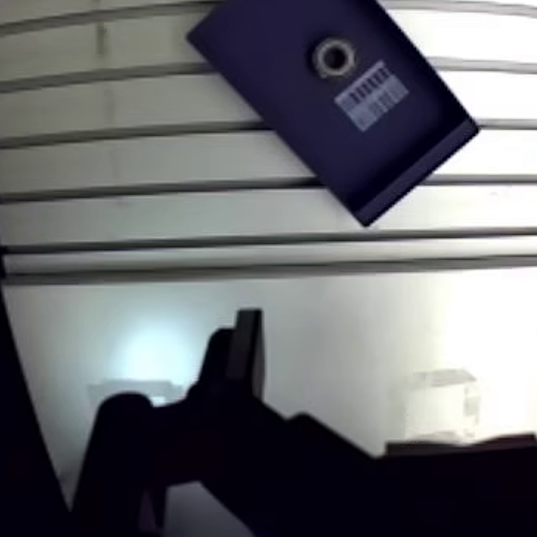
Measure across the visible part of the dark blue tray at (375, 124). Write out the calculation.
Actual size: about 12.8 cm
Opposite edges: (278, 134), (395, 25)
Size in the image = sqrt((395 - 278)^2 + (134 - 25)^2) = 160 px
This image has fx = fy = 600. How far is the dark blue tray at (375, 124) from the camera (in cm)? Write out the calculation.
Distance = focal length * actual size / size in the image = 600 * 12.8 / 160 = 48.0 cm
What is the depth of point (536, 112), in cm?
48.3
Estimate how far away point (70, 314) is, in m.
0.517
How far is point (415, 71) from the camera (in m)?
0.459
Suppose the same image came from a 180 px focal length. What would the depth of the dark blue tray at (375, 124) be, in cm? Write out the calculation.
Distance = focal length * actual size / size in the image = 180 * 12.8 / 160 = 14.4 cm
